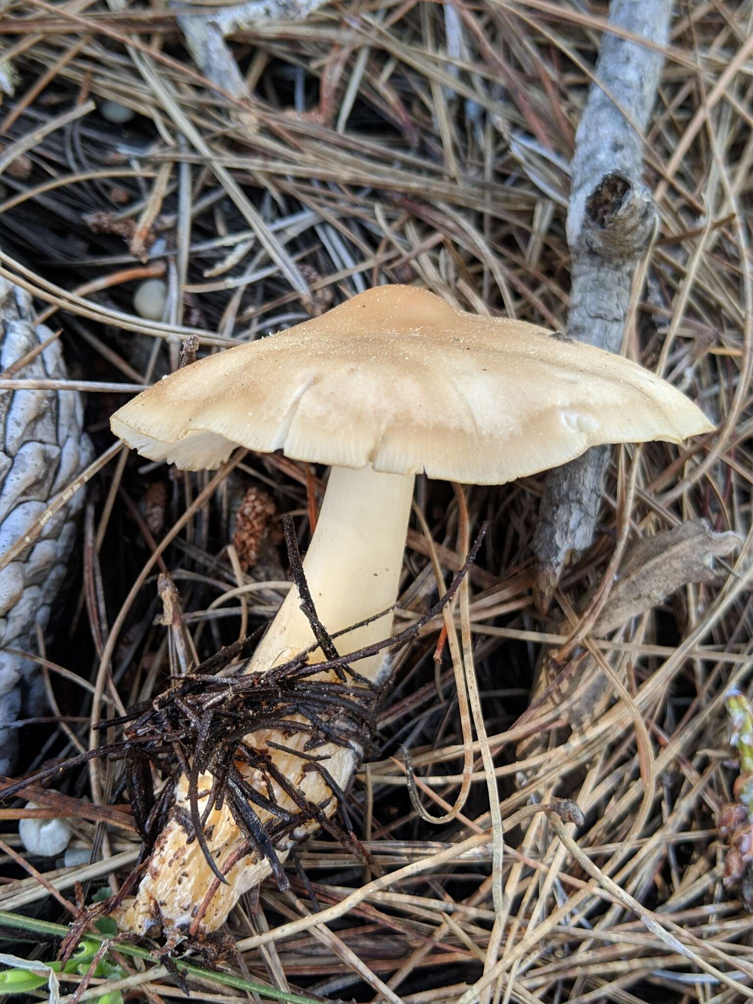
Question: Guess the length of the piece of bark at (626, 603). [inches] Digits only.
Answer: 2.1

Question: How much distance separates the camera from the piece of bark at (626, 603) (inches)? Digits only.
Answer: 6.0

